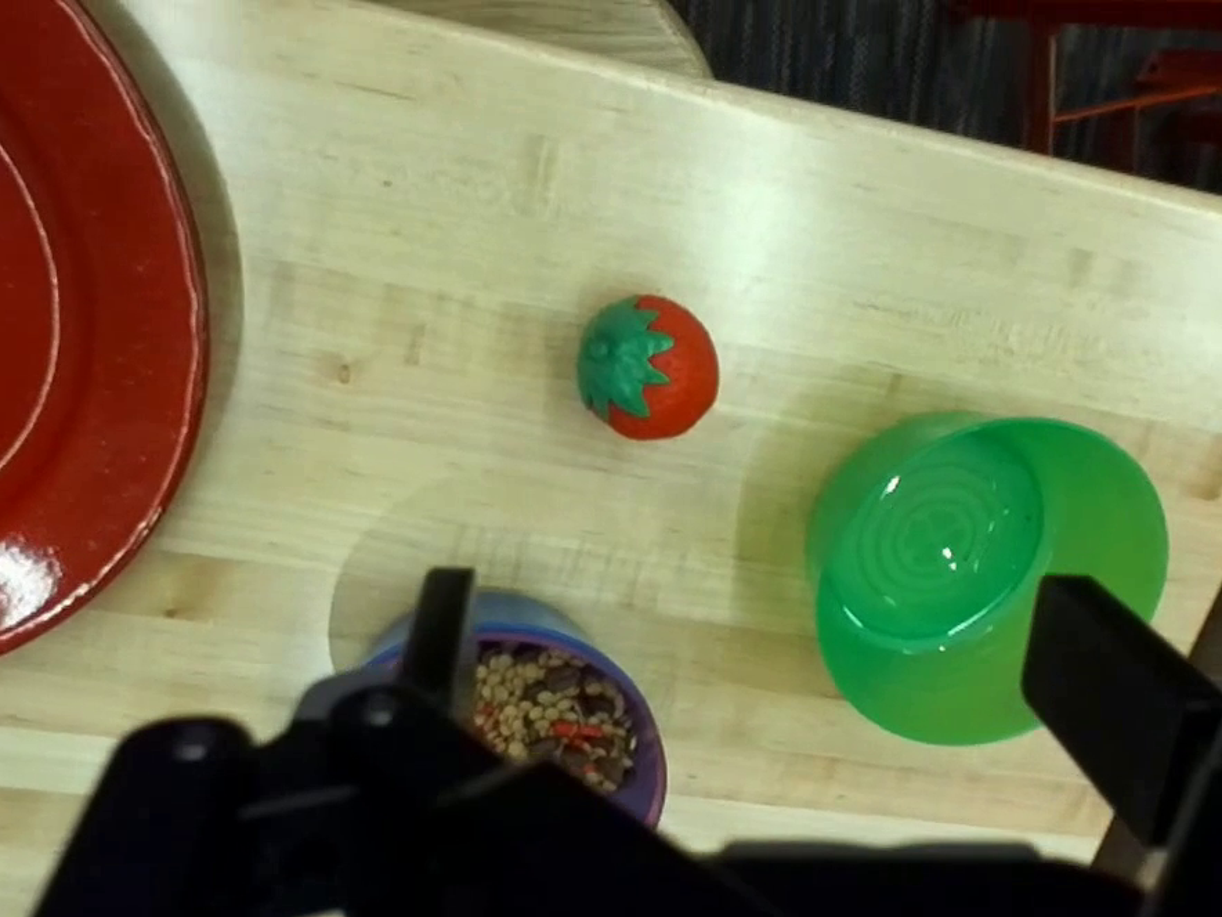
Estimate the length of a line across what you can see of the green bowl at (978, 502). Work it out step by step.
Actual size ≈ 12.2 cm
Edge pixels: (809, 578), (1164, 578)
Size in pixels = 1164 − 809 = 355 px
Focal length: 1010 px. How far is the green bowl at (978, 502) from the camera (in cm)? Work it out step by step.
Depth = focal length × actual size ÷ size in pixels = 1010 × 12.2 ÷ 355 = 34.7 cm
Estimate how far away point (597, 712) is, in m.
0.337
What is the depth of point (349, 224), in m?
0.313
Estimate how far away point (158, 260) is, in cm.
29.2
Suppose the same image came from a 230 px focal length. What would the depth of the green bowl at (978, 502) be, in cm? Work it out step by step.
Depth = focal length × actual size ÷ size in pixels = 230 × 12.2 ÷ 355 = 7.9 cm
